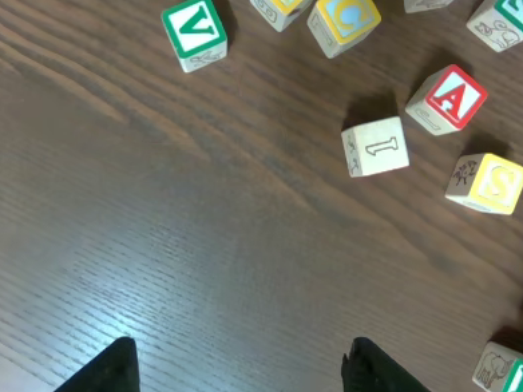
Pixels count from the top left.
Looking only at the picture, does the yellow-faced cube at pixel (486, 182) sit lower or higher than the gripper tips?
higher
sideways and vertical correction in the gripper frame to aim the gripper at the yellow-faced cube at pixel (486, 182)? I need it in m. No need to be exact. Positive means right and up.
0.15, -0.03
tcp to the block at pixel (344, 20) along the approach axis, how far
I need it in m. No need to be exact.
0.20
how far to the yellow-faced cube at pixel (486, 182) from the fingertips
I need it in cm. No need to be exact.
23
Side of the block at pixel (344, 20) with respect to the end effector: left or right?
right
